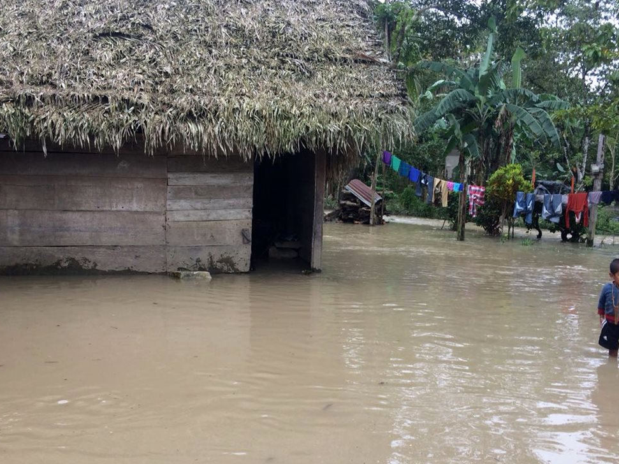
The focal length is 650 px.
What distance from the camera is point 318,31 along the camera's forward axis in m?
8.79

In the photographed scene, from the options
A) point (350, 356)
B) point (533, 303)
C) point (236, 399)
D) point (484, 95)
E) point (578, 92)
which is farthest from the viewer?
point (578, 92)

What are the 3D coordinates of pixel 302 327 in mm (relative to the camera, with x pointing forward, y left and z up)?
(5979, 63, -875)

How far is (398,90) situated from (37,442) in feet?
20.5

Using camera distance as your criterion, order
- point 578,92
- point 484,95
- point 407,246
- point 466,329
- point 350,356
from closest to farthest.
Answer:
point 350,356
point 466,329
point 407,246
point 484,95
point 578,92

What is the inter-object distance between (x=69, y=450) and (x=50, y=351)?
1.85 metres

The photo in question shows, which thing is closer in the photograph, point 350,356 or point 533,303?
point 350,356

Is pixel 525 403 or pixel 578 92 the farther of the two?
pixel 578 92

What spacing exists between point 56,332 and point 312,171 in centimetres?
458

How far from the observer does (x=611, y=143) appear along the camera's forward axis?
18.6m

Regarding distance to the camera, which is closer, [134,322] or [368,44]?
[134,322]

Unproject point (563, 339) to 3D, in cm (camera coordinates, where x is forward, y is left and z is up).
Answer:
(591, -233, -98)

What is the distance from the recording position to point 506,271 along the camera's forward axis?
10.3 m

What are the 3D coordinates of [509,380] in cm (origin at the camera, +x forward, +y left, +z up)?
(457, -142, -105)

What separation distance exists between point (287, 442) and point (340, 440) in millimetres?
283

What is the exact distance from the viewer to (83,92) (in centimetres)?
741

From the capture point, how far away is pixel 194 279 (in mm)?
8040

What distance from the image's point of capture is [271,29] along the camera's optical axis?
8.72 meters

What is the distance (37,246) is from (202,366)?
168 inches

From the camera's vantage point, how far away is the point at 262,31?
28.4 ft

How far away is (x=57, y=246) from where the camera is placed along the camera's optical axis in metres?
8.05

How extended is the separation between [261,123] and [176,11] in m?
2.22

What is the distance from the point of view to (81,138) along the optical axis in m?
7.32
